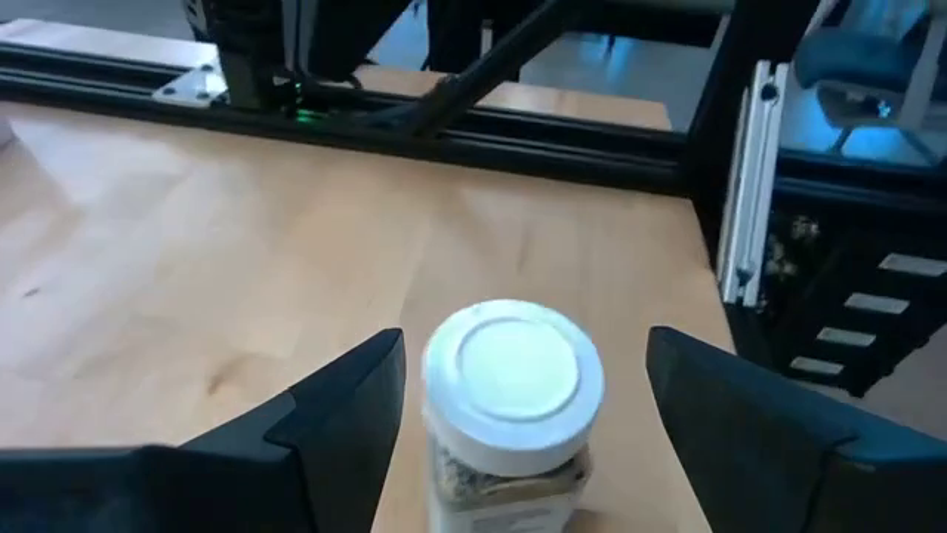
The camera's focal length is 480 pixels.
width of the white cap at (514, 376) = 0.043 m
